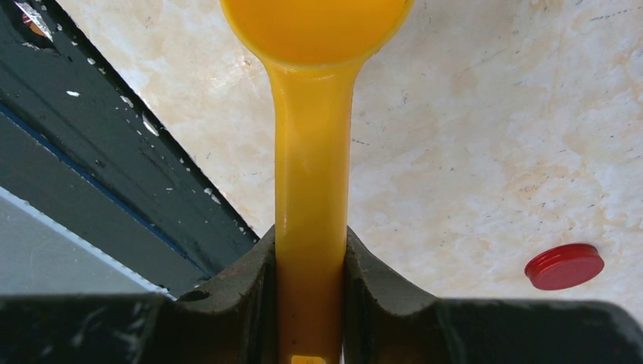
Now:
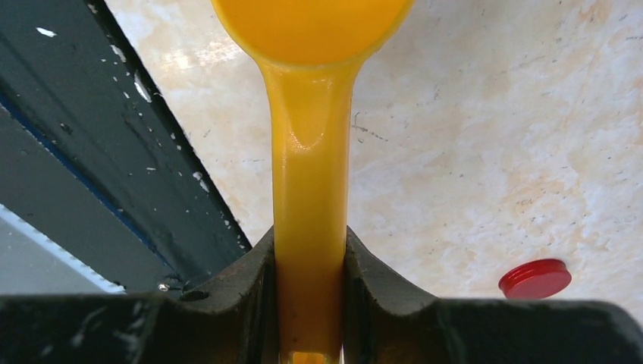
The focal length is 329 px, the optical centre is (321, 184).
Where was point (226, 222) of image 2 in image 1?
[241, 229]
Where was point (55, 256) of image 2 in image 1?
[110, 266]
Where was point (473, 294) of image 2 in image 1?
[499, 283]
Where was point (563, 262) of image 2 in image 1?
[592, 246]
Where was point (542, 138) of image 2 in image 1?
[528, 125]
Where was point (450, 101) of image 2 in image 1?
[420, 103]
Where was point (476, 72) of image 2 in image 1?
[439, 73]
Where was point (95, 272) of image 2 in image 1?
[142, 277]
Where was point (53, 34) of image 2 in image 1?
[78, 94]
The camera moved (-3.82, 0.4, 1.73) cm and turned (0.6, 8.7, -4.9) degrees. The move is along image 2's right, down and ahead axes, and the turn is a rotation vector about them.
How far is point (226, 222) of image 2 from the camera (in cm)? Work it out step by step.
Match in image 1: (241, 229)
Lens distortion: small
With the camera's turn undone = (241, 229) rotated by (-0.6, -8.7, 4.9) degrees = (182, 225)
Disparity in x = 182 − 226 = -44 px
Pixels from centre = 182 − 321 = -139 px
Depth = (focal length × move right − pixels from centre × move ahead) / disparity = (329 × (-3.82) − (-139) × 1.73) / (-44) = (-1256.78 − (-240.47)) / (-44) = -1016.31 / (-44) = 23.1 cm
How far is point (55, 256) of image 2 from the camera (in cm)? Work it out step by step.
Match in image 1: (110, 266)
Lens distortion: small
With the camera's turn undone = (110, 266) rotated by (-0.6, -8.7, 4.9) degrees = (23, 257)
Disparity in x = 23 − 55 = -32 px
Pixels from centre = 23 − 321 = -298 px
Depth = (focal length × move right − pixels from centre × move ahead) / disparity = (329 × (-3.82) − (-298) × 1.73) / (-32) = (-1256.78 − (-515.54)) / (-32) = -741.24 / (-32) = 23.2 cm
